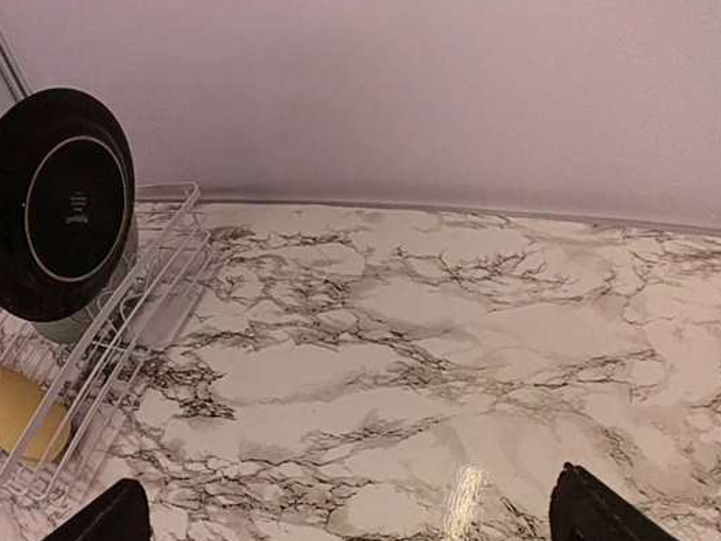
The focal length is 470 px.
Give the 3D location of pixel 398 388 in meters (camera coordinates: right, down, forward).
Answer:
(0.034, 0.107, 0.416)

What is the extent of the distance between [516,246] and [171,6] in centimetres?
52.0

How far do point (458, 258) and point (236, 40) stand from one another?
0.38 m

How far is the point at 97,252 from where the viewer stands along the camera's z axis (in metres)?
0.39

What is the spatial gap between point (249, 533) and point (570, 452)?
27.0 cm

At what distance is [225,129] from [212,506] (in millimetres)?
492

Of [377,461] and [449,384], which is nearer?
[377,461]

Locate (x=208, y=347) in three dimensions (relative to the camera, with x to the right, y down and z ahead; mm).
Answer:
(-168, 86, 498)

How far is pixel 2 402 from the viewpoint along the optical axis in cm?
34.3

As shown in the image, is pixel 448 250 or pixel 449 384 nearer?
pixel 449 384

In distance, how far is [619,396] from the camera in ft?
1.18

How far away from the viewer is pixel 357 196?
2.105ft

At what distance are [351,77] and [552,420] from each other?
0.42 m

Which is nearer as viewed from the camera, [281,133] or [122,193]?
[122,193]

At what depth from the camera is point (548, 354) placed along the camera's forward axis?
40.6cm

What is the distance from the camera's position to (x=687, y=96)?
15.15 inches

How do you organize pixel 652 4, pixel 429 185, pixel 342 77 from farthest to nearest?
pixel 429 185 → pixel 342 77 → pixel 652 4

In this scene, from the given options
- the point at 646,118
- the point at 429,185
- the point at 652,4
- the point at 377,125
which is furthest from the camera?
the point at 429,185

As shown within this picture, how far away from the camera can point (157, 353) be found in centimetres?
50.6

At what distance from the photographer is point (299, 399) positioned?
1.408ft

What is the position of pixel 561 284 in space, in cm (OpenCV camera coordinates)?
(20.9, 1.5, 45.9)

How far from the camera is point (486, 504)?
324 millimetres

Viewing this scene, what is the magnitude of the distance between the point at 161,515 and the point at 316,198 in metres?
0.45
